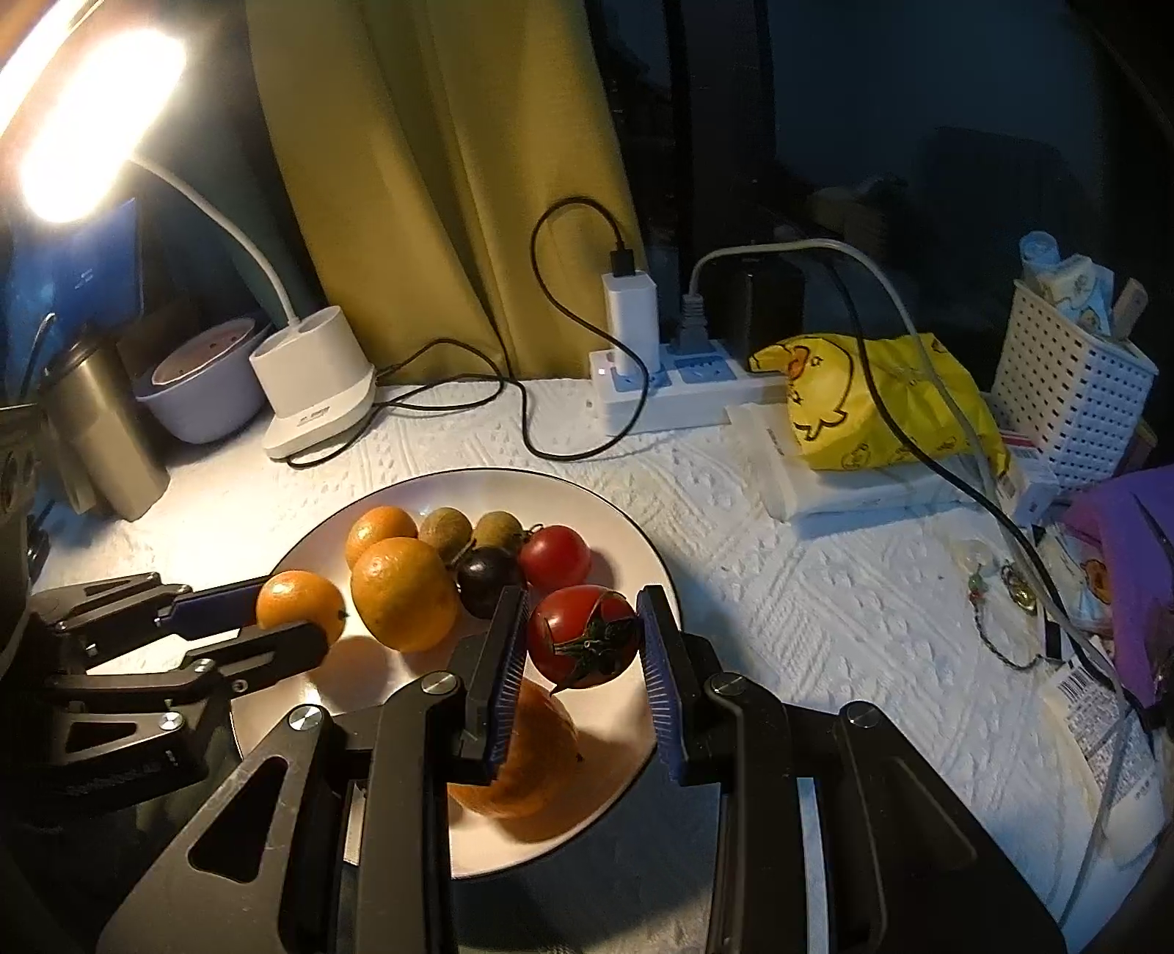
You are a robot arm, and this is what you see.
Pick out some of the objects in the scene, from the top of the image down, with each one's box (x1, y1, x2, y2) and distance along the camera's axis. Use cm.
- yellow plastic bag: [750, 333, 1007, 476]; 18.5 cm
- white power strip: [589, 341, 787, 435]; 25.8 cm
- white plate: [232, 469, 679, 878]; 13.0 cm
- small brown fruit: [419, 507, 473, 566]; 18.6 cm
- small brown fruit: [473, 511, 525, 556]; 18.5 cm

